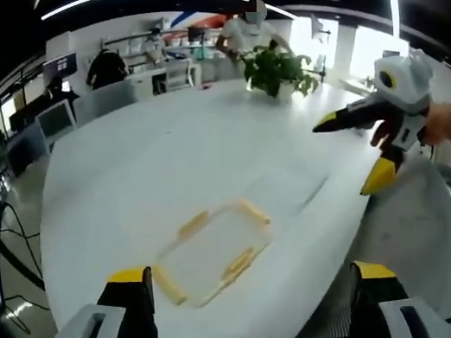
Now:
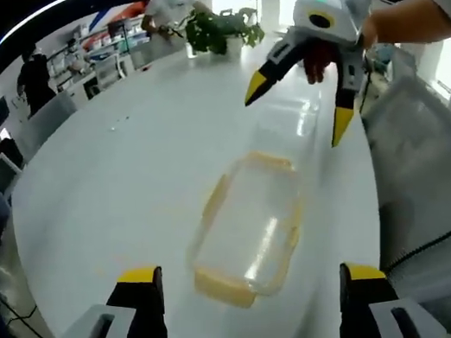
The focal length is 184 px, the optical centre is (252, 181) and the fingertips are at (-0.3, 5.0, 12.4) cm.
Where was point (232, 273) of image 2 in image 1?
[178, 281]
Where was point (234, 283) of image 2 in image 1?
[176, 288]
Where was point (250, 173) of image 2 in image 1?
[232, 217]
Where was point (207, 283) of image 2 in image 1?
[161, 280]
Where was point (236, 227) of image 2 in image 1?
[197, 252]
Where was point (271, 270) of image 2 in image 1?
[204, 291]
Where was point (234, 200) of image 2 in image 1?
[207, 233]
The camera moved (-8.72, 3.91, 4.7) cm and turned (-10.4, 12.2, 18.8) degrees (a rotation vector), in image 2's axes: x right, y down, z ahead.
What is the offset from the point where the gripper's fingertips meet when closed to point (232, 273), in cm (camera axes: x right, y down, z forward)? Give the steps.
Match in image 1: (178, 281)
Lens distortion: too large to triangulate
Depth ≈ 17.8 cm
Right of the camera ≈ -2.1 cm
Down from the camera ≈ 9.8 cm
From the fingertips = (right, down, depth) − fingertips = (-2.1, 9.8, 17.8) − (-0.3, 5.0, 12.4) = (-1.8, 4.8, 5.4) cm
If I closed now, would that point be between the fingertips? no
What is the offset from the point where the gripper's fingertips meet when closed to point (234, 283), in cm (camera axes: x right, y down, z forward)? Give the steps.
Match in image 1: (176, 288)
Lens distortion: too large to triangulate
Depth ≈ 17.0 cm
Right of the camera ≈ -1.9 cm
Down from the camera ≈ 10.6 cm
From the fingertips = (right, down, depth) − fingertips = (-1.9, 10.6, 17.0) − (-0.3, 5.0, 12.4) = (-1.6, 5.6, 4.6) cm
If I closed now, would that point be between the fingertips? no
